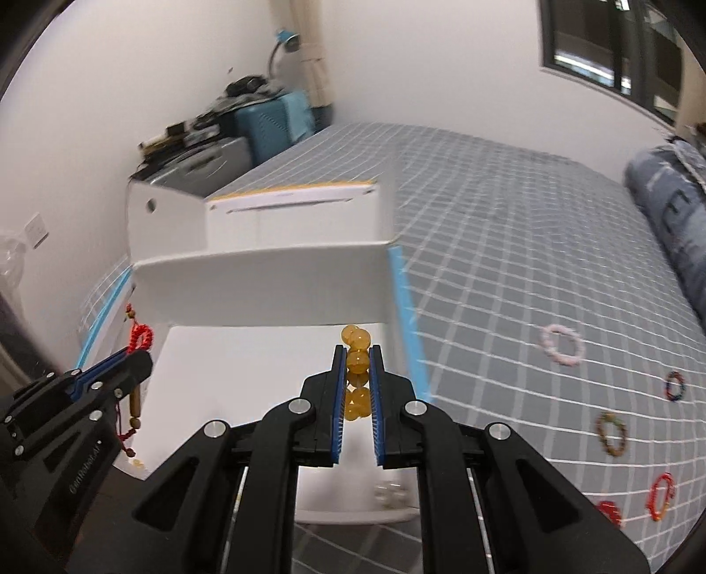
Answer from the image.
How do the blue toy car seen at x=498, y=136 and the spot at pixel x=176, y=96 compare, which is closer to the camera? I can't spot any blue toy car.
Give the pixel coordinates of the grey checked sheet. x=508, y=230
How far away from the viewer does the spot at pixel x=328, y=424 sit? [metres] around 0.070 m
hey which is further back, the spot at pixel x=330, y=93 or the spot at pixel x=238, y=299 the spot at pixel x=330, y=93
